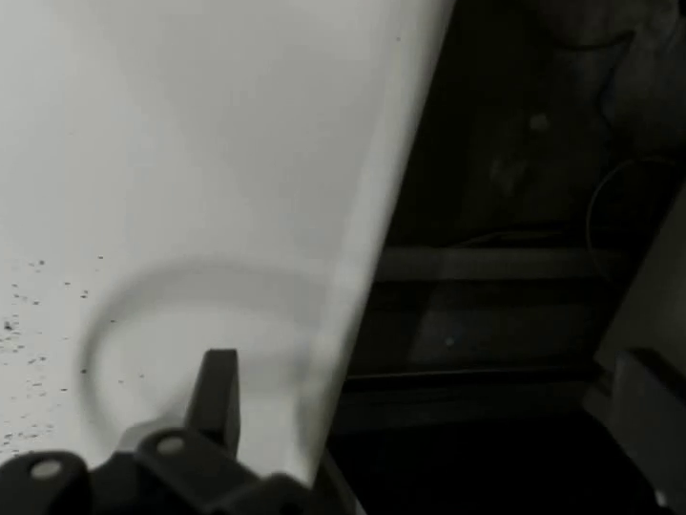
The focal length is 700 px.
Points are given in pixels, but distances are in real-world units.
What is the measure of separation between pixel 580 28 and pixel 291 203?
1301mm

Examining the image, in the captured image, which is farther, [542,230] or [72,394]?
[542,230]

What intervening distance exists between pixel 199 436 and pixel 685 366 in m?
1.543

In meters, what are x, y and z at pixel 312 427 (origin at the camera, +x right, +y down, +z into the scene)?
(-0.017, 0.092, 0.375)

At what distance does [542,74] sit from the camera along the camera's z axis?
1449mm

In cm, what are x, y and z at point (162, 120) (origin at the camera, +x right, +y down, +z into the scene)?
(-7.3, -5.5, 28.0)

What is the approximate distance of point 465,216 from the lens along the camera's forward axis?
1509 millimetres

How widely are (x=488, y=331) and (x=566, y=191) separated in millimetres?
352

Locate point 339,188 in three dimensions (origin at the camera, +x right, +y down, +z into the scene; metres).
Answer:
(-0.002, -0.031, 0.324)

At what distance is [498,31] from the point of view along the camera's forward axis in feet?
4.516

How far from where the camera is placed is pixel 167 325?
1.044ft

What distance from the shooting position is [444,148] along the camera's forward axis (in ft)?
4.681

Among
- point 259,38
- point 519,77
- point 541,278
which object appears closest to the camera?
point 259,38

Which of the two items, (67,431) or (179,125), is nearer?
(179,125)

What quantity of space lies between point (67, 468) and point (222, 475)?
24 mm

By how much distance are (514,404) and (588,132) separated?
24.15 inches

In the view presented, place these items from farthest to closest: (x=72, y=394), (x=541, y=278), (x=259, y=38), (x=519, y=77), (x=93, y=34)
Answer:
(x=541, y=278)
(x=519, y=77)
(x=72, y=394)
(x=259, y=38)
(x=93, y=34)

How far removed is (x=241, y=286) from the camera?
0.325 meters

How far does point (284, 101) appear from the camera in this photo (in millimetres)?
298

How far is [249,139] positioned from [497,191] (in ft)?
4.182

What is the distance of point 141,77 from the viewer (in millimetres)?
271

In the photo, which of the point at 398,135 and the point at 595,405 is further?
the point at 595,405

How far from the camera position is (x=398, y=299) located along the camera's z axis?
146.3cm
